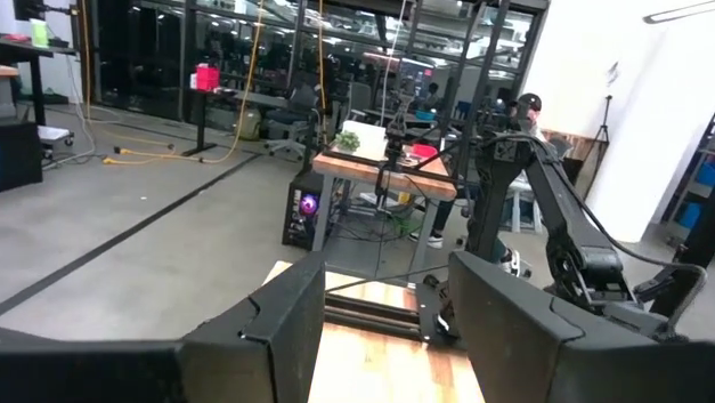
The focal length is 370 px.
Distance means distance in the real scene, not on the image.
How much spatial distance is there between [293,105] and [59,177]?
267.6 cm

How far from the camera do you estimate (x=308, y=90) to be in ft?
16.134

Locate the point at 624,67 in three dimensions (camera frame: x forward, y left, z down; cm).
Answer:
(430.5, -314.3, -157.2)

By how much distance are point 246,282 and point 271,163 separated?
2654 millimetres

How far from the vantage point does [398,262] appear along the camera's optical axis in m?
2.599

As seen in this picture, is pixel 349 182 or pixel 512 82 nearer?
pixel 349 182

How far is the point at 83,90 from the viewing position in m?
4.943

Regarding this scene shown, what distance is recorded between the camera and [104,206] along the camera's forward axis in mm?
2856

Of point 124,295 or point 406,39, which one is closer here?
point 124,295

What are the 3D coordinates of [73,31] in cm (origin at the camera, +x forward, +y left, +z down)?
(366.0, 282.4, -168.9)

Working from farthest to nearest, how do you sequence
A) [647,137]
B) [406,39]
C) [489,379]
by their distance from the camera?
[406,39] > [647,137] > [489,379]

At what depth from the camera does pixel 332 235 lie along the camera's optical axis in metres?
2.707

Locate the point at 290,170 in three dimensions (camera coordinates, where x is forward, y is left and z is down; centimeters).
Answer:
(463.7, 84.3, -38.4)

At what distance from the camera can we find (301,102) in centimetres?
491.9

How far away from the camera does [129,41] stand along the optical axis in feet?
16.696

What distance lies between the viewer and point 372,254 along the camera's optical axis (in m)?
2.581

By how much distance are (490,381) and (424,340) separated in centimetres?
68.5

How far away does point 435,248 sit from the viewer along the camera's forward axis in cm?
312.3

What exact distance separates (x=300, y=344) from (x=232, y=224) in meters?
3.102

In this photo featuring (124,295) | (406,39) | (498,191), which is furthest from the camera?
(406,39)

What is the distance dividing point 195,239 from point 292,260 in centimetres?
72.2

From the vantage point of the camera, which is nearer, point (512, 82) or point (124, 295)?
point (124, 295)

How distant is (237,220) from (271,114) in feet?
8.470
